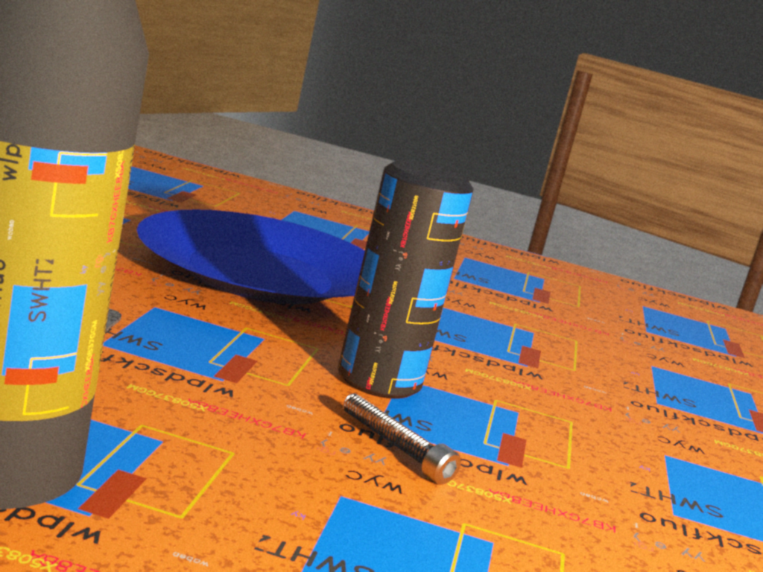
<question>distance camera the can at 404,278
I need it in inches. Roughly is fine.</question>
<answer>24</answer>
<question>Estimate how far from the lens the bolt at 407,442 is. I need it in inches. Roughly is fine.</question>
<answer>22</answer>
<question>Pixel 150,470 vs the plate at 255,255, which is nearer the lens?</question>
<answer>pixel 150,470</answer>
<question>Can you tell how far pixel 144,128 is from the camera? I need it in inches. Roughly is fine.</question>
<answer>179</answer>
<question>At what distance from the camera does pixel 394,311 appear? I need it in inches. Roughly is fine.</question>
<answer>24</answer>
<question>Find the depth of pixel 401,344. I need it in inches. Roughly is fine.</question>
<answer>24</answer>
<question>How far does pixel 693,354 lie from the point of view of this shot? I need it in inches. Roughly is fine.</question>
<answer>34</answer>
